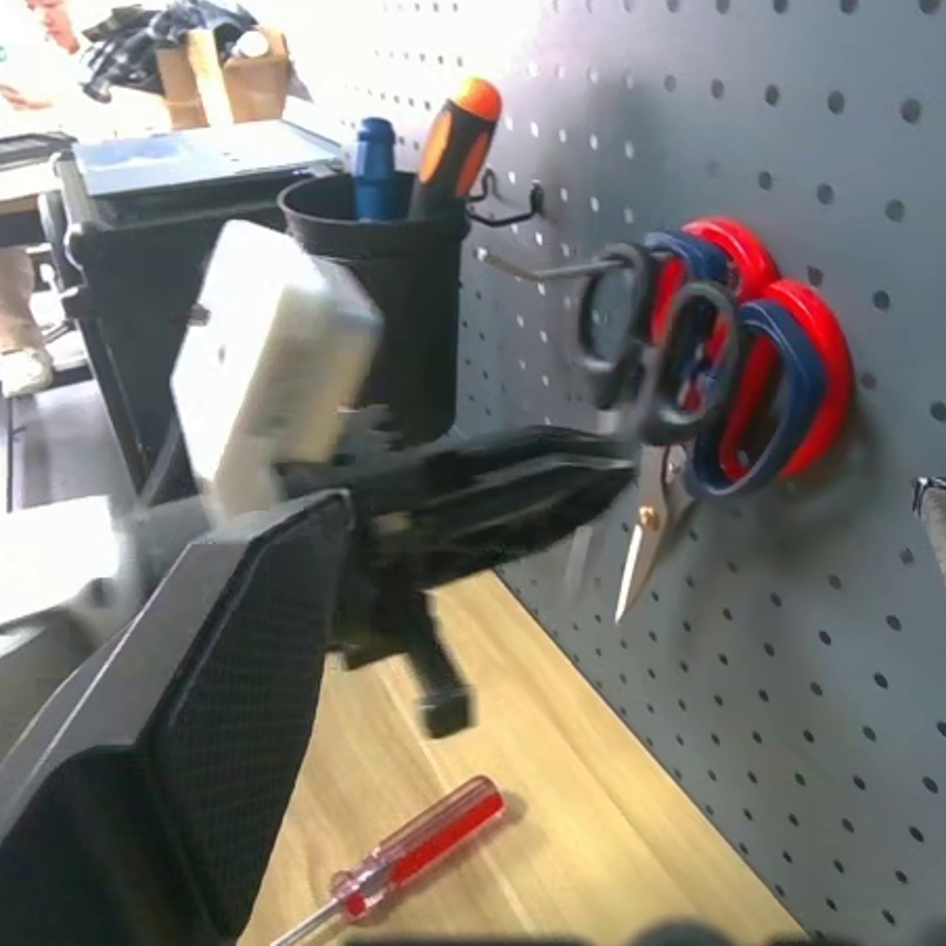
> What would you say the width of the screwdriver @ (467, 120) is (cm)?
The true width of the screwdriver @ (467, 120) is 2.5 centimetres.
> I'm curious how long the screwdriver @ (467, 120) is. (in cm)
Measured end to end, the screwdriver @ (467, 120) is approximately 6.0 centimetres.
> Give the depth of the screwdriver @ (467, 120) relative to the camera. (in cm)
The screwdriver @ (467, 120) is at a depth of 35.0 centimetres.
